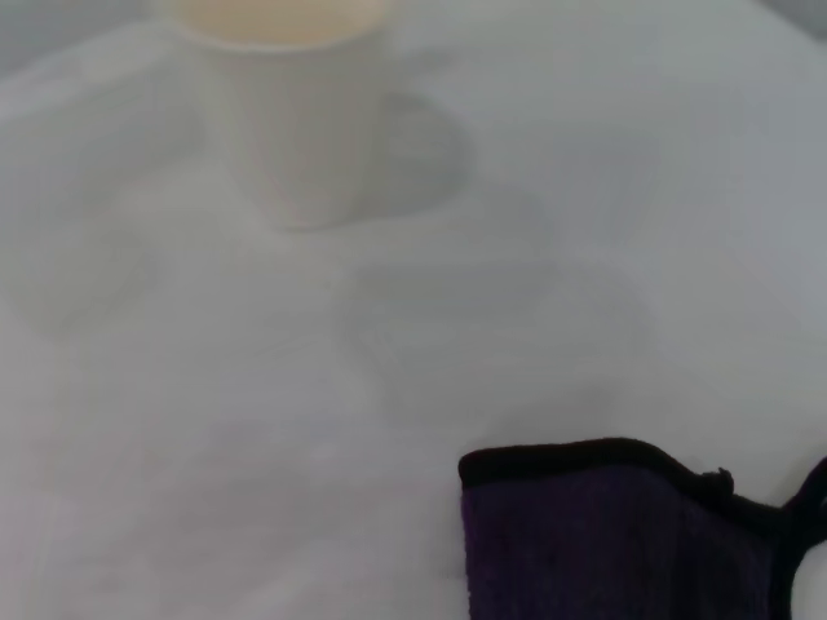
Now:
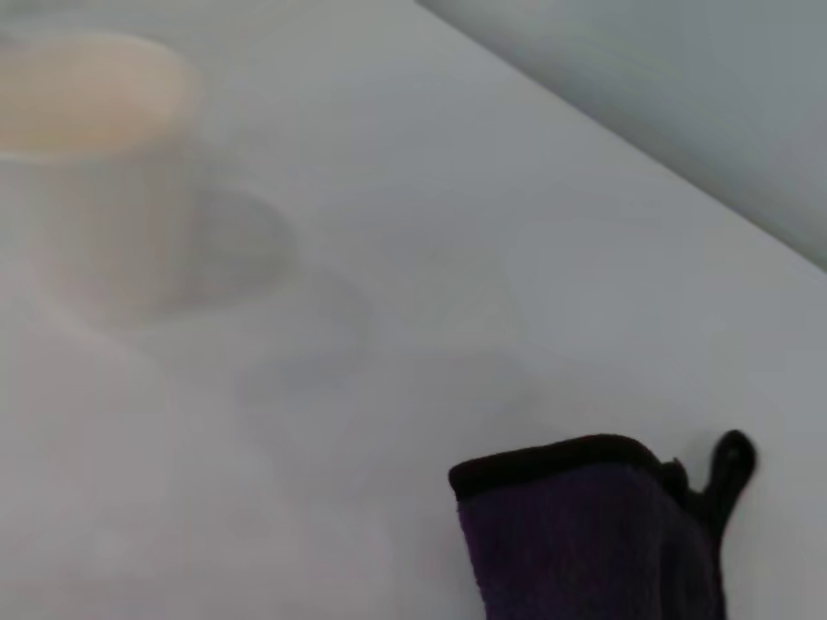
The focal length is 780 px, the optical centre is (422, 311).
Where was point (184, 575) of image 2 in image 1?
[382, 486]
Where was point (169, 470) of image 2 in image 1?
[362, 386]
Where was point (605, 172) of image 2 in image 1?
[799, 93]
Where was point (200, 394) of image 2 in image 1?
[386, 313]
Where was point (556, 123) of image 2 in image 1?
[742, 39]
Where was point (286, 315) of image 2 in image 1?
[464, 238]
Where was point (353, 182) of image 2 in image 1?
[525, 102]
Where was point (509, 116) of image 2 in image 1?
[691, 31]
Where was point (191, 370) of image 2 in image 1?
[375, 289]
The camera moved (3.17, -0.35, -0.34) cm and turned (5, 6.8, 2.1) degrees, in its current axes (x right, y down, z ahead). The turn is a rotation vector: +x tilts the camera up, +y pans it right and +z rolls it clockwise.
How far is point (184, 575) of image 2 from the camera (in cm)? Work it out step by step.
In image 1: (382, 486)
Lens distortion: small
Without the rotation = (382, 486) rotated by (-5, -6.8, -2.1) degrees = (294, 565)
Disparity in x = 294 - 184 = 110 px
Pixels from centre = 294 - 422 = -128 px
Depth = (focal length * move right - pixels from centre * move ahead) / disparity = (780 * 3.17 - (-128) * (-0.34)) / 110 = (2472.6 - 43.52) / 110 = 2429.08 / 110 = 22.1 cm
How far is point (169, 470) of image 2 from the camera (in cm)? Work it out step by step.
In image 1: (362, 386)
Lens distortion: small
Without the rotation = (362, 386) rotated by (-5, -6.8, -2.1) degrees = (270, 461)
Disparity in x = 270 - 169 = 101 px
Pixels from centre = 270 - 422 = -152 px
Depth = (focal length * move right - pixels from centre * move ahead) / disparity = (780 * 3.17 - (-152) * (-0.34)) / 101 = (2472.6 - 51.68) / 101 = 2420.92 / 101 = 24.0 cm
